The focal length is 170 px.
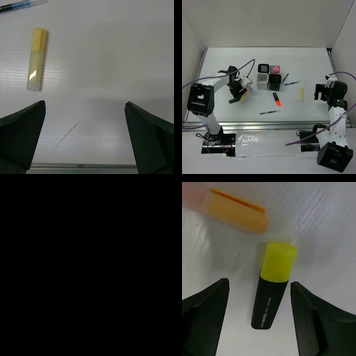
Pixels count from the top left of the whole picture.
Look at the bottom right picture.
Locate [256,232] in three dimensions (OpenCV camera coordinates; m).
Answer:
(-0.009, -0.027, 0.130)

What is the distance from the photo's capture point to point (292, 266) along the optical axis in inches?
6.09

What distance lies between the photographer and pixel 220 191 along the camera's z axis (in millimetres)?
119

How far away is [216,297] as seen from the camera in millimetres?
115

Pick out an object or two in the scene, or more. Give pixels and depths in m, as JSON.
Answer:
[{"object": "yellow highlighter", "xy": [272, 289], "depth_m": 0.159}]

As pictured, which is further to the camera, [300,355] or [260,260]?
[260,260]

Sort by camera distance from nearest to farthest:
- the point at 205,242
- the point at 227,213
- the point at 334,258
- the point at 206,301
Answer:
the point at 206,301 → the point at 227,213 → the point at 205,242 → the point at 334,258

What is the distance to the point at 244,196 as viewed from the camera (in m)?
0.13

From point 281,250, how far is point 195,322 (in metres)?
0.08

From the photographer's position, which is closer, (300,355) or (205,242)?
(300,355)

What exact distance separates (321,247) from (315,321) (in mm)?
99

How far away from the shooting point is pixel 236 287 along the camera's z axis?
6.87 inches

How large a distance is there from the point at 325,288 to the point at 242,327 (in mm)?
107

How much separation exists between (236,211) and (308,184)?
58 mm

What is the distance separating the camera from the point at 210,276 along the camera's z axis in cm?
16.4

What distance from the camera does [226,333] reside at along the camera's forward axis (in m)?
0.21

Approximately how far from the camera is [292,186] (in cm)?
12.7

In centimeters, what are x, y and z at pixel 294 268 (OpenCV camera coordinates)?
(2.4, -0.1, 16.9)
